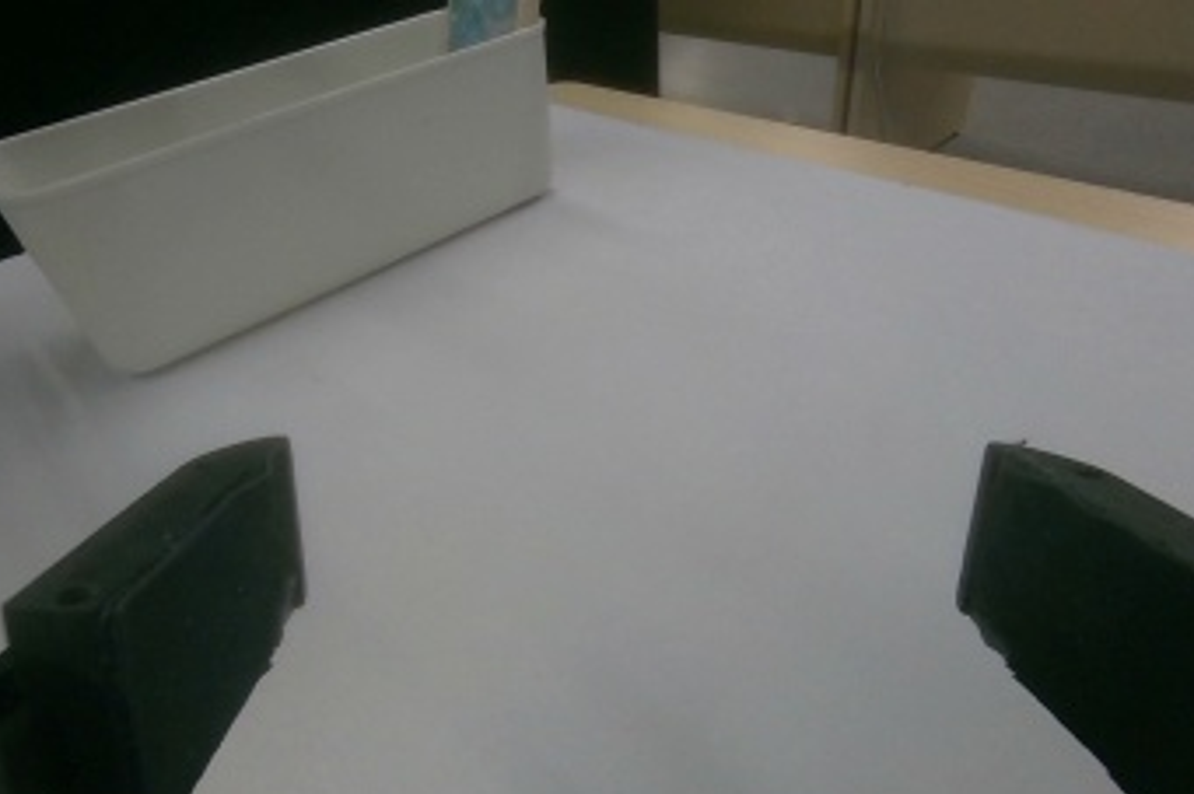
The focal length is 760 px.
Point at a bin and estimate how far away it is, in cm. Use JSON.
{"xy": [292, 173], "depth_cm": 35.2}
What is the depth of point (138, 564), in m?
0.063
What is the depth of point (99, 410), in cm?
34.4
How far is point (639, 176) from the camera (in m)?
0.470
